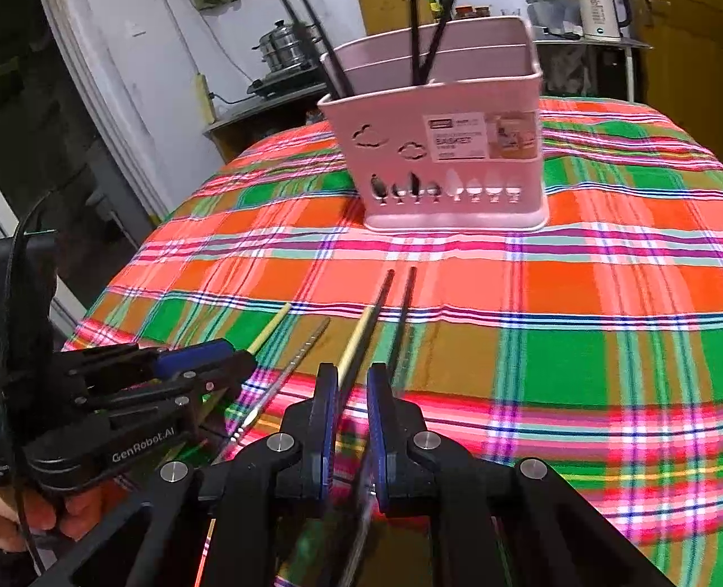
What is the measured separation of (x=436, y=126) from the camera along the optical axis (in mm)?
191

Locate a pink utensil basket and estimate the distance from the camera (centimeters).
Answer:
(441, 147), 20.3 centimeters

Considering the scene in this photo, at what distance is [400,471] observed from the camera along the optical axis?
0.244 ft

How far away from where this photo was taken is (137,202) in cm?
131.7

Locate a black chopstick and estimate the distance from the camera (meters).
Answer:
(402, 315), 0.200 meters

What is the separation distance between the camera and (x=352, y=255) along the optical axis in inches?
10.02

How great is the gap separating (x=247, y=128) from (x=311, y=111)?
356 millimetres

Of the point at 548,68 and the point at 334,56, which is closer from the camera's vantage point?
the point at 334,56

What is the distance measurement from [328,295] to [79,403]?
0.167 m

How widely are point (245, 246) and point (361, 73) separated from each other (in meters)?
0.184

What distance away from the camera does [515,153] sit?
187mm

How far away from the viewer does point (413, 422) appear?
91 mm

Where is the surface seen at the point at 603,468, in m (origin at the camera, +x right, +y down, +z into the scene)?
(0.103, 0.074, 0.105)

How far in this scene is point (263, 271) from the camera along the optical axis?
27.2 centimetres

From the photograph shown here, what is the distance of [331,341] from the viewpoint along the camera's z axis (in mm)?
203

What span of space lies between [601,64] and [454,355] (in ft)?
5.529

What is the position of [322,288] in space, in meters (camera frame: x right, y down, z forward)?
(-0.027, -0.003, 0.239)

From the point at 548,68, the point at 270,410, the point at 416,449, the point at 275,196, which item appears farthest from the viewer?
the point at 548,68

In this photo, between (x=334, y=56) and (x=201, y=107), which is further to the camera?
(x=201, y=107)
